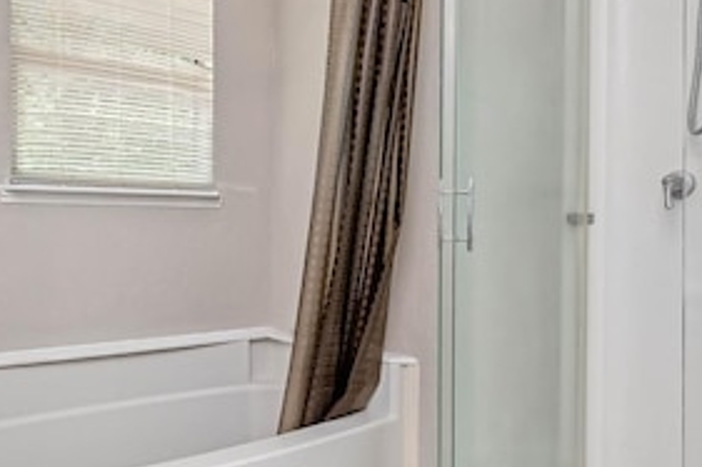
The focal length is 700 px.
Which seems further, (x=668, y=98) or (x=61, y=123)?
(x=61, y=123)

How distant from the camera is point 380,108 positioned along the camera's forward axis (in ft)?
6.94

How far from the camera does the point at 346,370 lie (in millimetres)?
2143

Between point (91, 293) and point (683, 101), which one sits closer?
point (683, 101)

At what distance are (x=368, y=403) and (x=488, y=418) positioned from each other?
0.55 m

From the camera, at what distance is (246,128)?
8.60 ft

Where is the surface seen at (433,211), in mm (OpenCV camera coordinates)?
(233, -69, 2246)

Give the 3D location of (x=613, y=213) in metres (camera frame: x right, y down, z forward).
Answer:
(0.64, -0.05, 1.92)

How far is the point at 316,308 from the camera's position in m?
2.04

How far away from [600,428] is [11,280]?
1.70 metres

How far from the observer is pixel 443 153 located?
5.14 ft

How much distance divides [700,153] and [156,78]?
5.49ft

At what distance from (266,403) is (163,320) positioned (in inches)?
18.1

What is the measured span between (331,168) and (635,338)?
0.89 meters

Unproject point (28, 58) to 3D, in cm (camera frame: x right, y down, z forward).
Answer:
(-100, -54, 204)

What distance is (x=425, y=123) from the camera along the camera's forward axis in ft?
7.44

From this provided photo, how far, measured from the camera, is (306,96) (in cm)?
261

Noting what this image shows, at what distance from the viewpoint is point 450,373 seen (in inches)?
63.1

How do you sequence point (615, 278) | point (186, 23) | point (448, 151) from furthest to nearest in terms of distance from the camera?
point (186, 23)
point (615, 278)
point (448, 151)

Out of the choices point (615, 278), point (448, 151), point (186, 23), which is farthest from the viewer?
point (186, 23)

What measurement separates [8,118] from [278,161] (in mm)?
1032

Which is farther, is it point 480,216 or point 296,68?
point 296,68

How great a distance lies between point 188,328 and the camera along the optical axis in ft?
8.08
